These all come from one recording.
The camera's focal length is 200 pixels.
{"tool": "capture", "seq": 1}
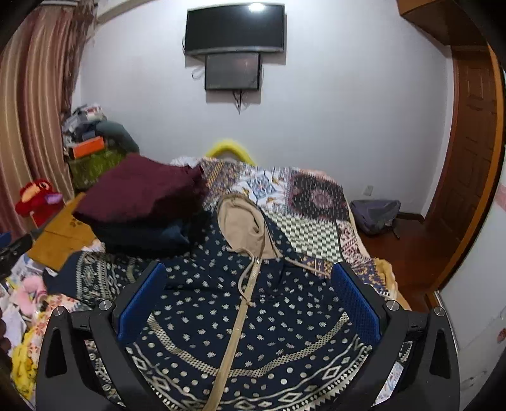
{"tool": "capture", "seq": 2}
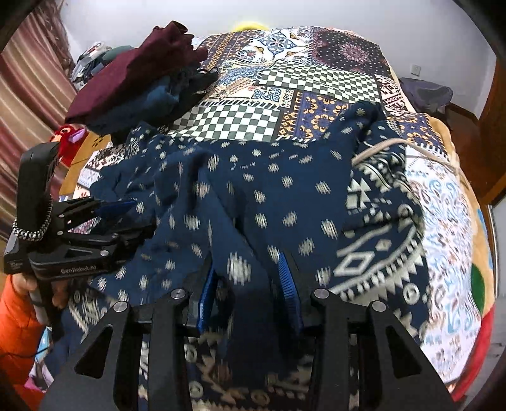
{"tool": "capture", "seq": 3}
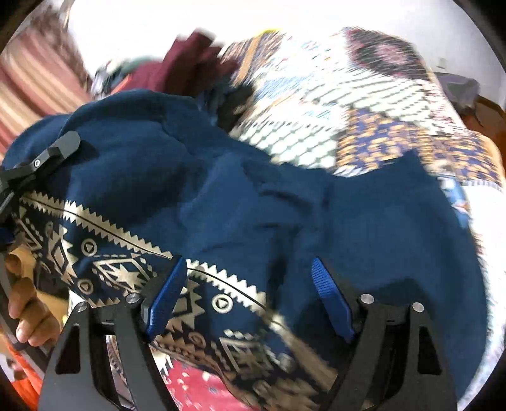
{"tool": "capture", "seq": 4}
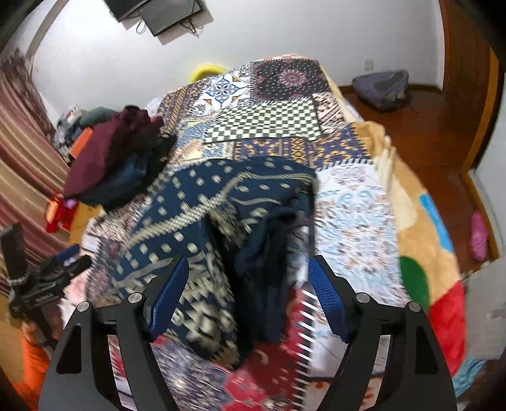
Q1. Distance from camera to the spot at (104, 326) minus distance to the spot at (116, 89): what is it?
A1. -1.12 meters

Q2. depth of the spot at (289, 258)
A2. 0.18 meters

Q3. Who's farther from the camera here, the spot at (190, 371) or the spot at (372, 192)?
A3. the spot at (372, 192)

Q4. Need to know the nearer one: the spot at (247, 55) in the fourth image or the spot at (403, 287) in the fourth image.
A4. the spot at (403, 287) in the fourth image

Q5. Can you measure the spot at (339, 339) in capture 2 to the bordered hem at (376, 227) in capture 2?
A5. 0.10 meters

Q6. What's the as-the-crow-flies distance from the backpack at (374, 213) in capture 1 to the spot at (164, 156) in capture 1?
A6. 1.83 meters

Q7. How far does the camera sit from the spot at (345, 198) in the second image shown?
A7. 0.13 meters

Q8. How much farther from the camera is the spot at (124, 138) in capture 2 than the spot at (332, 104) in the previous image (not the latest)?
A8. 0.10 meters

